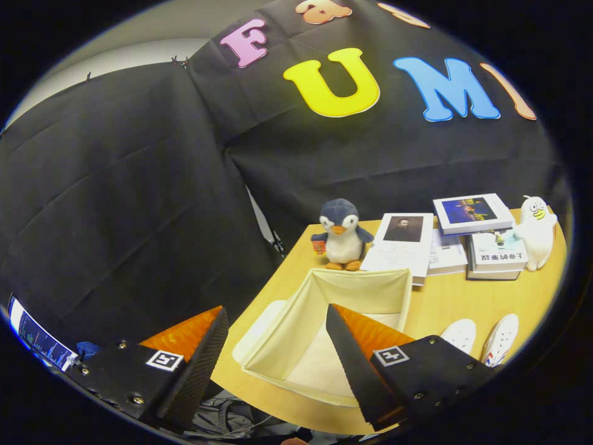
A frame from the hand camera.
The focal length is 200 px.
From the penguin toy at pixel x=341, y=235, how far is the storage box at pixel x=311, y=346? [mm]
Measured in 3D, the distance from the penguin toy at pixel x=341, y=235 to the storage box at pixel x=311, y=346 is 326 mm.
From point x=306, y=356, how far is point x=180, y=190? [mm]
Measured in 3D, the distance from point x=306, y=356 to point x=180, y=190 is 821 mm.
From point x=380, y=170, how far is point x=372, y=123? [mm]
Measured in 3D, the distance from point x=380, y=170 to point x=372, y=123 is 208 mm.
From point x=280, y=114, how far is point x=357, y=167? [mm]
Measured in 3D, the distance from point x=280, y=114 to point x=357, y=167 is 411 mm.
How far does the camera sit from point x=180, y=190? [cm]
Looking through the camera, point x=180, y=190 is about 75.2 cm away.
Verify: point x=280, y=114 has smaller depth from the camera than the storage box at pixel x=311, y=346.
No.
